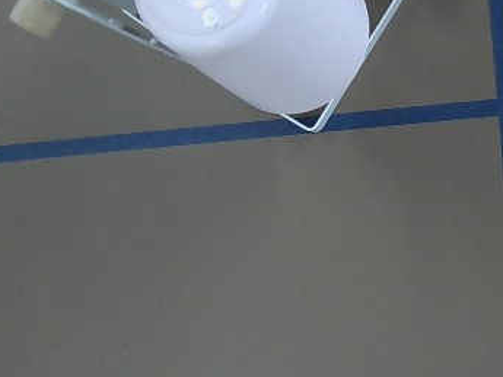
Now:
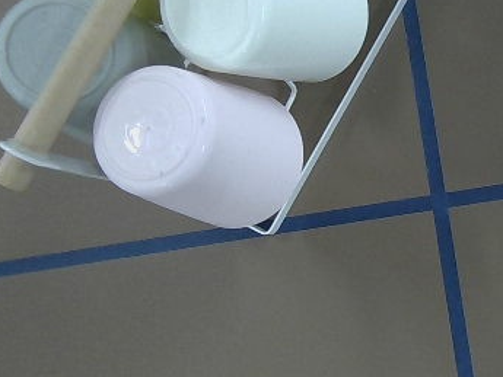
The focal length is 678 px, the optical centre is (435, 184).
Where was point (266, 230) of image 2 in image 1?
[310, 126]
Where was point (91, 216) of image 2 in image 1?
[113, 99]
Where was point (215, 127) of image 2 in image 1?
out of view
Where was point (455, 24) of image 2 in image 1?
out of view
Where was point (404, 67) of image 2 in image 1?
out of view
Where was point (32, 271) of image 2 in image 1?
[47, 157]
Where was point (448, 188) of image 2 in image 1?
out of view
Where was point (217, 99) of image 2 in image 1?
out of view
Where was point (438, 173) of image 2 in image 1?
out of view
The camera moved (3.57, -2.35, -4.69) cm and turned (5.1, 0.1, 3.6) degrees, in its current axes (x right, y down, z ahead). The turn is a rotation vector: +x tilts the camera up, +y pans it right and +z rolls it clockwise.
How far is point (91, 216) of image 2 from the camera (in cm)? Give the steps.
Same point in image 1: (113, 99)
Lens distortion: small
With the camera's turn undone = (113, 99) rotated by (-5.1, -0.1, -3.6) degrees = (111, 180)
Parallax in y = 180 - 216 = -36 px
Pixels from centre = 180 - 184 = -4 px
Depth = (focal length * move down - pixels from centre * move ahead) / parallax = (678 * (-2.35) - (-4) * (-4.69)) / (-36) = (-1593.3 - 18.76) / (-36) = -1612.06 / (-36) = 44.8 cm
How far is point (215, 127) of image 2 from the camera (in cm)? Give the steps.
Same point in image 1: out of view, so can't triangulate
Depth by eye ~ 28.8 cm
